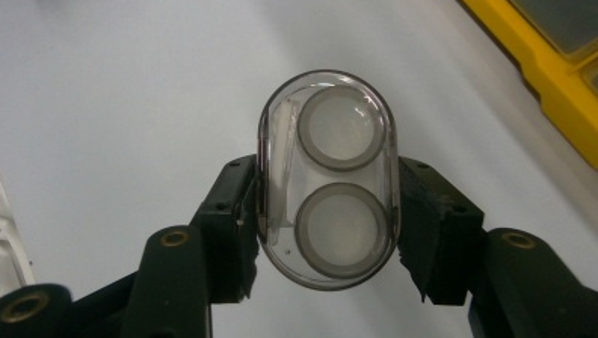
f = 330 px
- the surface at (564, 3) z-depth: 19.1 cm
- the surface at (413, 204) depth from viewpoint: 8.3 cm
- the surface at (189, 17) camera distance: 25.1 cm
- the surface at (413, 204) / the surface at (564, 3) distance: 19.6 cm
- depth of the surface at (293, 100): 8.6 cm
- 3D dist the surface at (509, 138) to the surface at (189, 17): 24.9 cm
- the surface at (509, 138) camera range: 22.3 cm
- distance from camera to the surface at (311, 6): 25.1 cm
